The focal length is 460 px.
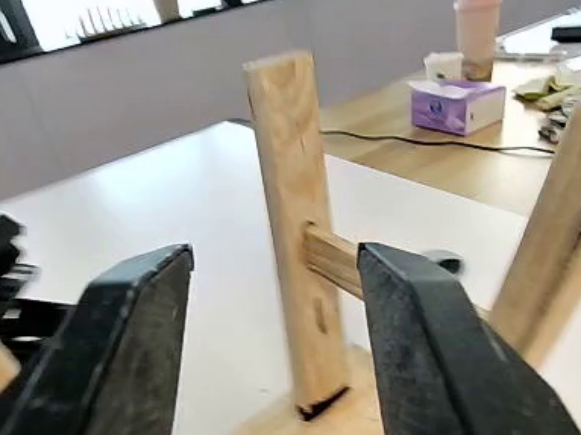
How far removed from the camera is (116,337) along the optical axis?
0.061 meters

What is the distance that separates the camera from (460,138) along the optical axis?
0.784m

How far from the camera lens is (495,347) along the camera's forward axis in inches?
2.44

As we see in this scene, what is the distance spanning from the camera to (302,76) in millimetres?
209

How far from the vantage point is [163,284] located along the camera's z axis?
78 millimetres

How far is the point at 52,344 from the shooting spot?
60 mm

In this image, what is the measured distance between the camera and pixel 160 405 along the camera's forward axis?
0.246 feet

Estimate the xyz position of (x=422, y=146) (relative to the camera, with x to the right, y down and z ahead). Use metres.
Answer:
(0.220, -0.118, 0.790)

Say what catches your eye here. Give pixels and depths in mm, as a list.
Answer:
- leg [296,229]: 227 mm
- tissue box [455,105]: 780 mm

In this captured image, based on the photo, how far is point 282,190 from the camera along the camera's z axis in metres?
0.217

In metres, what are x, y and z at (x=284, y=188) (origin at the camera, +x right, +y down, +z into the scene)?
(-0.003, -0.014, 0.217)

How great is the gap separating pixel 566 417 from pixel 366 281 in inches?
1.68
